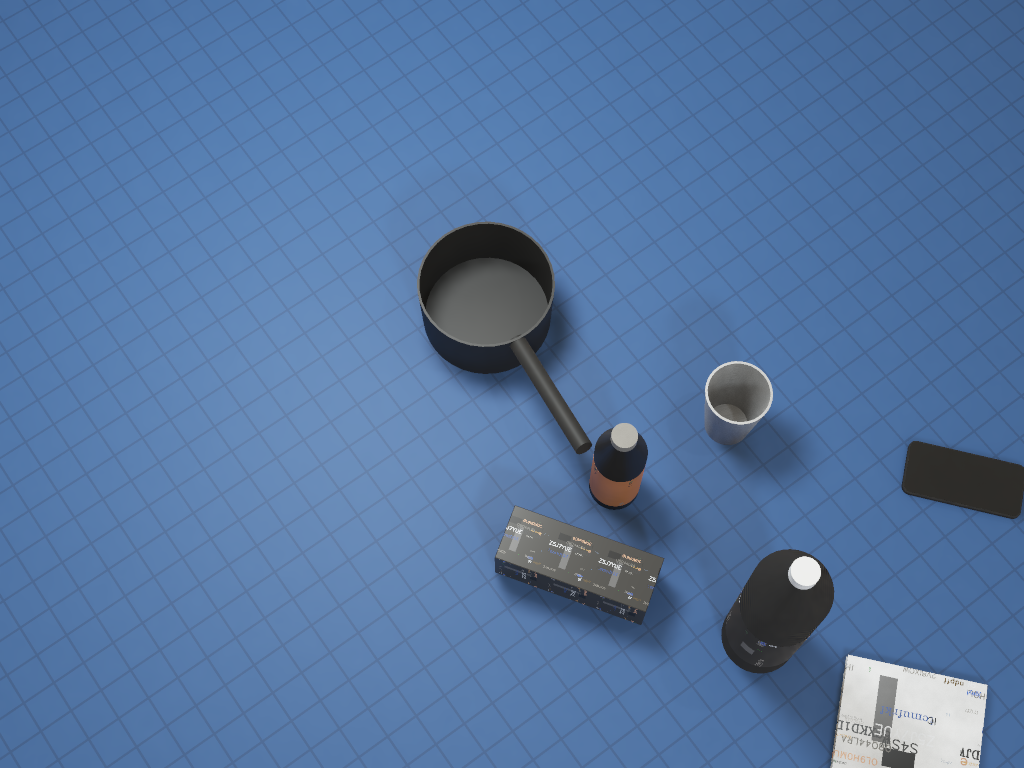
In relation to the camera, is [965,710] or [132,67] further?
[132,67]

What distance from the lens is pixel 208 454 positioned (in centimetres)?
188.9

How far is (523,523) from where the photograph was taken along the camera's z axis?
178.4cm

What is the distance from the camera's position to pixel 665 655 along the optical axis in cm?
179.9

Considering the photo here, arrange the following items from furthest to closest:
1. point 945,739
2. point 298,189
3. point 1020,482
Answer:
point 298,189 > point 1020,482 > point 945,739

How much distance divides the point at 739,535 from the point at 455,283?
0.486m

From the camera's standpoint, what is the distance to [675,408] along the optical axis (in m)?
1.912

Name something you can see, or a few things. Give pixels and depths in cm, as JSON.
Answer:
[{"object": "phone", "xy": [963, 479], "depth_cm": 187.0}]

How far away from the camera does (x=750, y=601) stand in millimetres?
1597

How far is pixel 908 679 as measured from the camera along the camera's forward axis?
177.7 cm

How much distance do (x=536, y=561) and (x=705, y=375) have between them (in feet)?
1.138

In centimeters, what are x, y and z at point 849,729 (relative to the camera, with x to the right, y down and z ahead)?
(39.0, 39.9, 175.6)

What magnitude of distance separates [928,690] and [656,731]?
1.054ft

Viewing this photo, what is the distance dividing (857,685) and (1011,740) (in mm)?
187

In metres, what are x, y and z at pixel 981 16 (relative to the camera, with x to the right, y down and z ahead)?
(0.657, -0.514, 2.127)

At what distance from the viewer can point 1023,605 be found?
5.976 ft

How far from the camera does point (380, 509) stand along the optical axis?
6.114 feet

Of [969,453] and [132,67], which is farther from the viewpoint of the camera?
[132,67]
